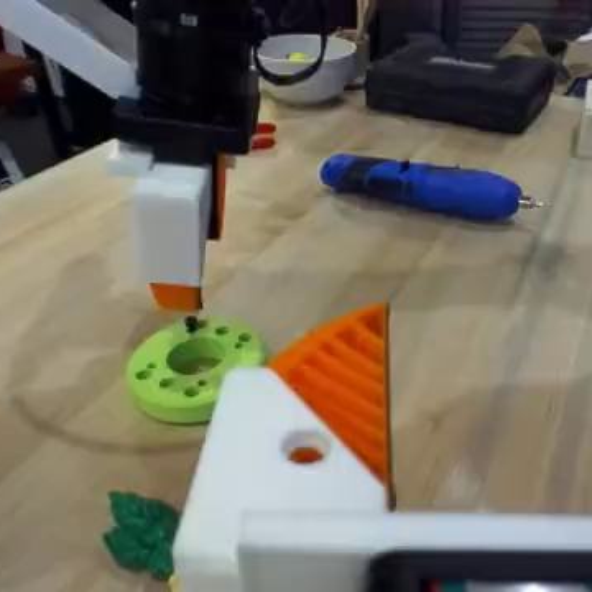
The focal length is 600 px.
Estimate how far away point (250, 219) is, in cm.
59.1
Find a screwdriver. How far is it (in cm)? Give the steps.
Location: (425, 185)
Endpoints: (319, 171), (540, 205)
Apparent size = √((540 − 319)² + (205 − 171)²) = 224 px
Actual size ≈ 22.9 cm
Depth = focal length × actual size ÷ apparent size = 600 × 22.9 ÷ 224 = 61.3 cm
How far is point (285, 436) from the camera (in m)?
0.14
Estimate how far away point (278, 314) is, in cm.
46.9
